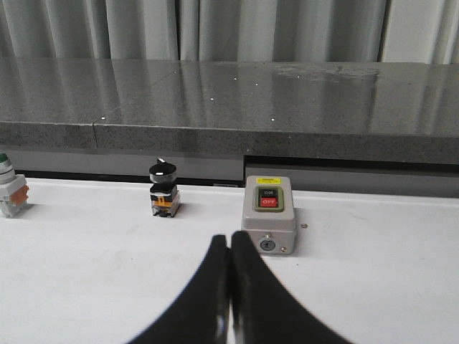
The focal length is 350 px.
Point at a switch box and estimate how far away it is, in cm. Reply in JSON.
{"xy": [268, 213], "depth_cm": 38.7}
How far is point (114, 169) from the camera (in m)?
0.562
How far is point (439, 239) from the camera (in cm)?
42.6
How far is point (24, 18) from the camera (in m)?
1.133
